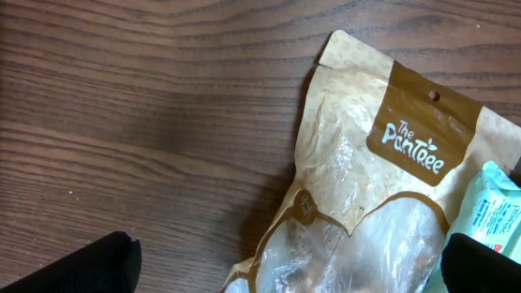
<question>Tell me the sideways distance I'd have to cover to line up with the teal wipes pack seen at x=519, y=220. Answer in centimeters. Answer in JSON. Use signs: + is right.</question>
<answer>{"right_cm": 14.5}</answer>
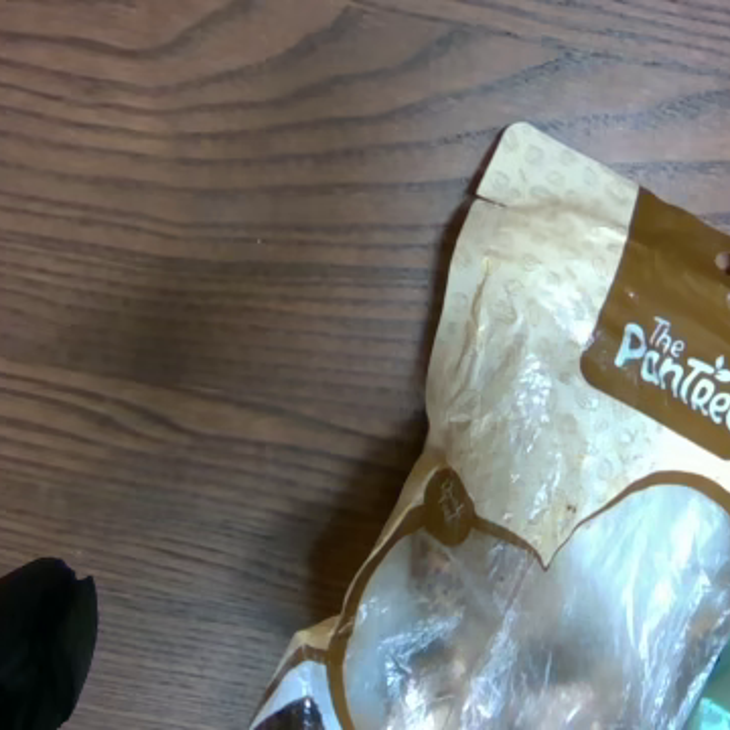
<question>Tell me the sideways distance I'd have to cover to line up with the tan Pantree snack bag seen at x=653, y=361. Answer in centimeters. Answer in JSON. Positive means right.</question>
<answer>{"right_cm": 7.1}</answer>
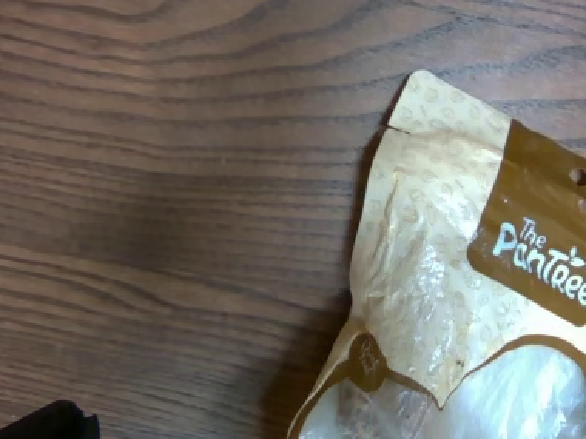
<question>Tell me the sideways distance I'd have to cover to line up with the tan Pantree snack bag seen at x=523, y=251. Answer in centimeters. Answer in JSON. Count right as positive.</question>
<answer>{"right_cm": 7.1}</answer>
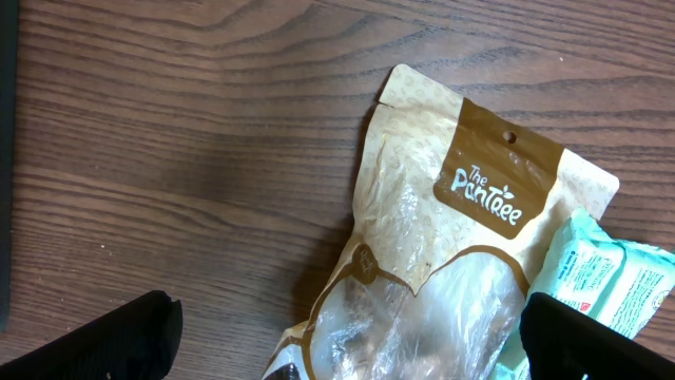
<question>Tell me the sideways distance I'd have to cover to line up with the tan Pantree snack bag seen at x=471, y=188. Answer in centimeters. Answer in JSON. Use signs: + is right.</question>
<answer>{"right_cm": 7.2}</answer>
